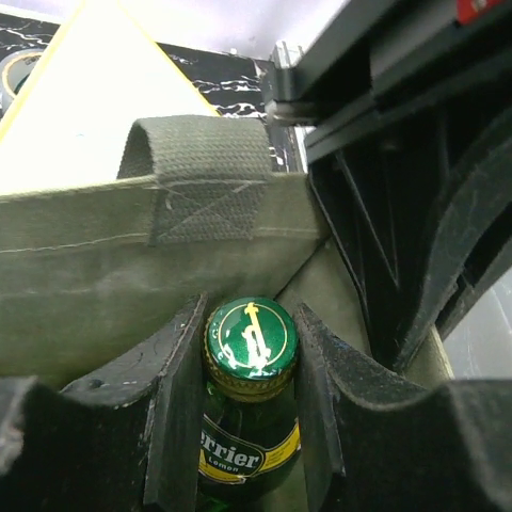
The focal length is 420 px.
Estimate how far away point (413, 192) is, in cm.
11.4
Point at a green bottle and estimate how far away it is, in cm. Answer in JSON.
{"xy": [251, 434], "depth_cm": 12.9}
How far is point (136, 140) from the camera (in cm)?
15.2
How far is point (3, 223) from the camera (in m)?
0.113
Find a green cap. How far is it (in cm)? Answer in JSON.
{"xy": [251, 336], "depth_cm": 10.8}
